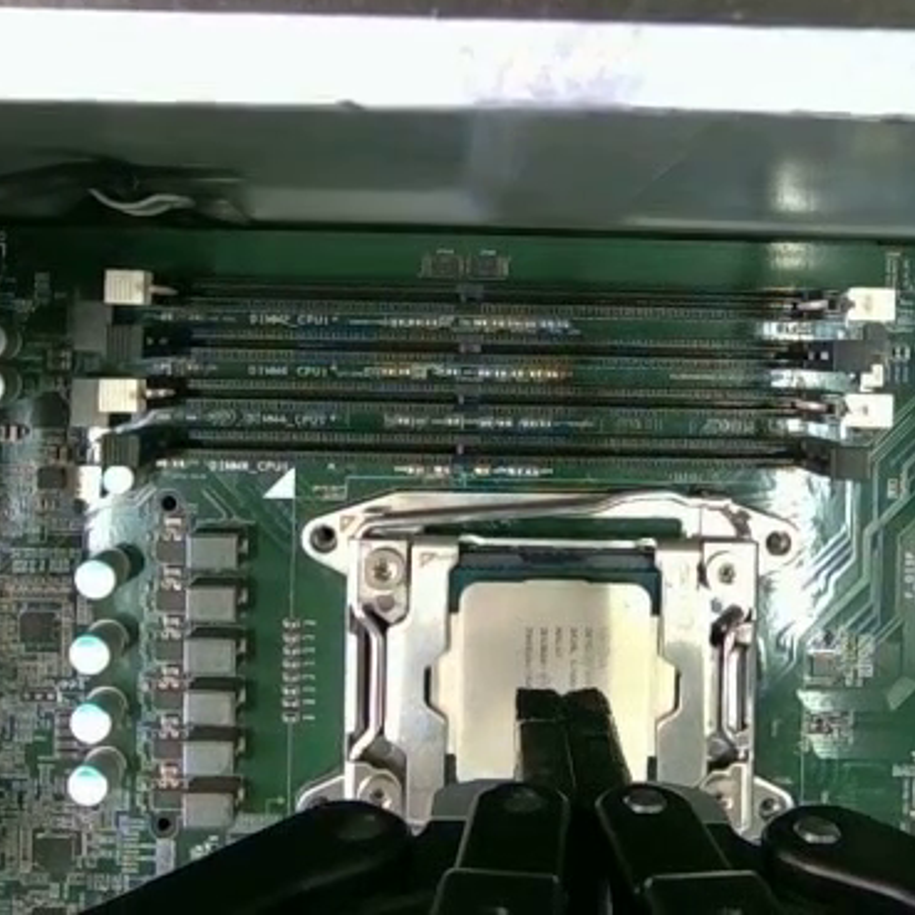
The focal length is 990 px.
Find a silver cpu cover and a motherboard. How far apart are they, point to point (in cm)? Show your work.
Silver cpu cover: at (645, 618), depth ~ 19.7 cm
Motherboard: at (159, 494), depth ~ 20.1 cm
Offset across the image ~ 10.2 cm
Depth offset = 20.1 - 19.7 = 0.4 cm
Distance = sqrt(offset across the image**2 + depth offset**2) = sqrt(10.2**2 + 0.4**2) = 10.2 cm
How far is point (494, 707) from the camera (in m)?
0.195
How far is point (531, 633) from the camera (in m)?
0.195
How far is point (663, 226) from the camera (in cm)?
19.3
